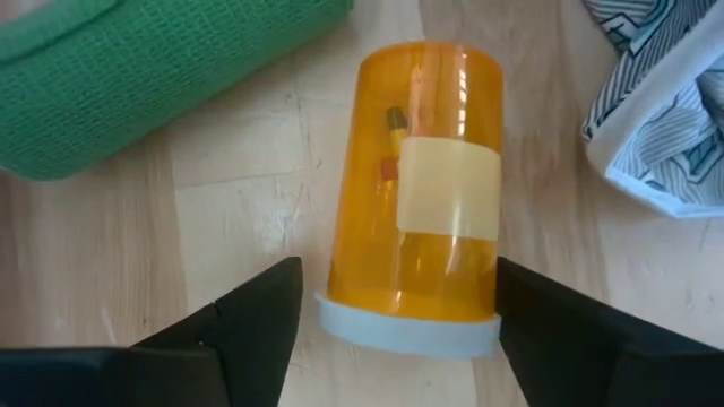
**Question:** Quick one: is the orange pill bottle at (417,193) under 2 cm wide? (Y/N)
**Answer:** N

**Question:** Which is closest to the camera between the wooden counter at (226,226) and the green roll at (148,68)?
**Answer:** green roll

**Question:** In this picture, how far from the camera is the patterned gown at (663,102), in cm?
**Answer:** 9.0

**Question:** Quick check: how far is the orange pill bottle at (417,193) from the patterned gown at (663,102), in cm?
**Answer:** 6.7

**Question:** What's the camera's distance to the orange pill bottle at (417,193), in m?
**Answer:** 0.081

